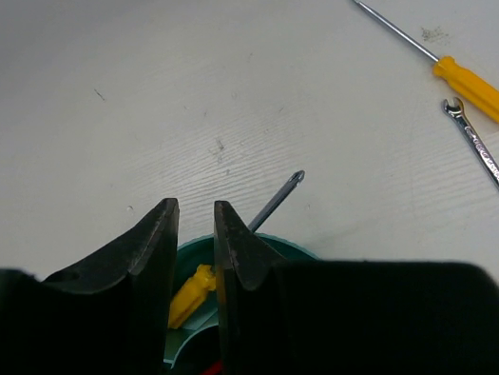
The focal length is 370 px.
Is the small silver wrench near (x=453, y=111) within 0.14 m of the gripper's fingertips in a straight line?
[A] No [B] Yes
[A] No
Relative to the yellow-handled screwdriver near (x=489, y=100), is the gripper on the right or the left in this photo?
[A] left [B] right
[A] left
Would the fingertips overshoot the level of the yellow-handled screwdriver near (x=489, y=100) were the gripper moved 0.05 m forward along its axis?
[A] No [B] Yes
[A] No
